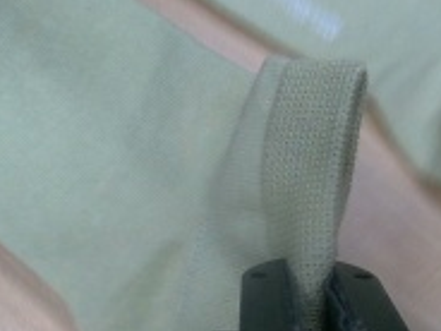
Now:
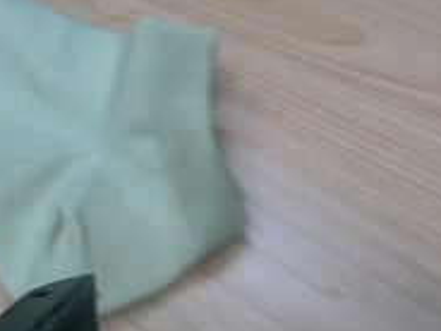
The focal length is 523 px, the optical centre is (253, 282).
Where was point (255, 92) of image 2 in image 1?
out of view
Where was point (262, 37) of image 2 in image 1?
out of view
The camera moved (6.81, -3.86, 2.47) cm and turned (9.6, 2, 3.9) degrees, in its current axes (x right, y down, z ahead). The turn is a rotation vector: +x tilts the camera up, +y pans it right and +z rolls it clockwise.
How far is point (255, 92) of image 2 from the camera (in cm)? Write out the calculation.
Same point in image 1: out of view, so can't triangulate
Depth by eye ≈ 18.5 cm
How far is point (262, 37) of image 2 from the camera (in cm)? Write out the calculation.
Same point in image 1: out of view, so can't triangulate
Depth by eye ≈ 19.6 cm
